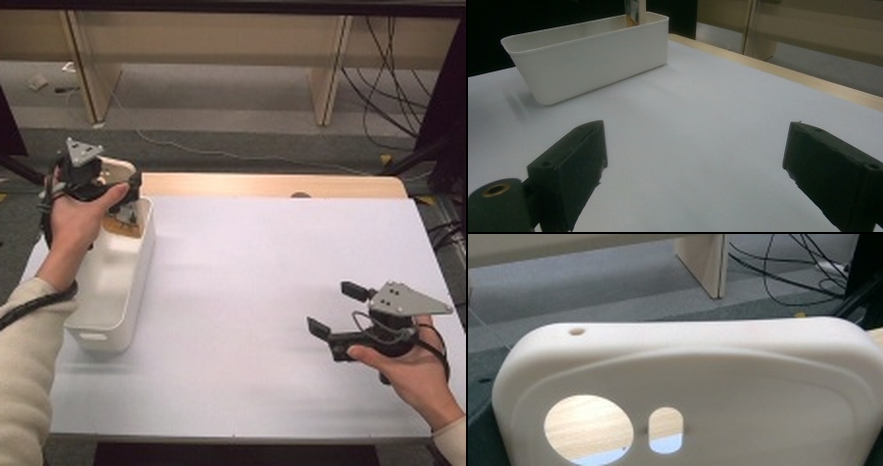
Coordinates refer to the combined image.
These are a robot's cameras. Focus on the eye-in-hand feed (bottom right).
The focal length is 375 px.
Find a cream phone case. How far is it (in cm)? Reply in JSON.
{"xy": [735, 386], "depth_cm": 7.3}
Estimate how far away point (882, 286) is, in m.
1.31
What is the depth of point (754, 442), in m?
0.08
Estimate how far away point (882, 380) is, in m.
0.07
